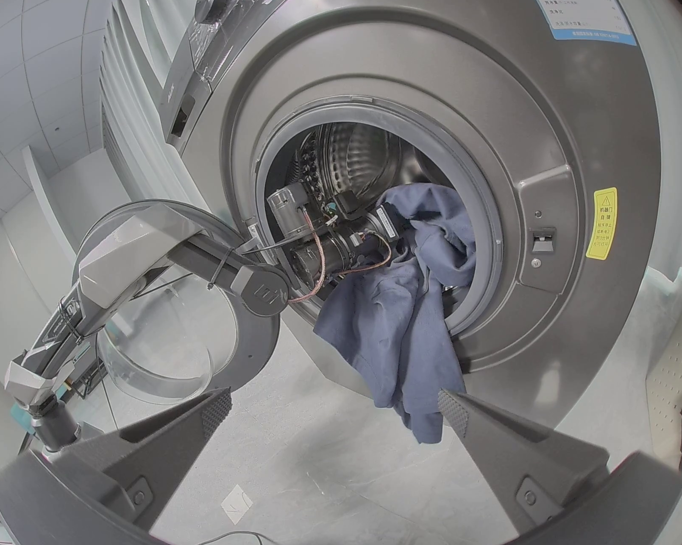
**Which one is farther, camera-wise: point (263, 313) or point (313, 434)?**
Point (313, 434).

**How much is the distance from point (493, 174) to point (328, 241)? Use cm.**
~17.9 cm.

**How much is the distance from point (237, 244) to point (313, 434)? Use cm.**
~53.6 cm.

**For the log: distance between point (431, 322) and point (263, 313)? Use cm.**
~19.8 cm.

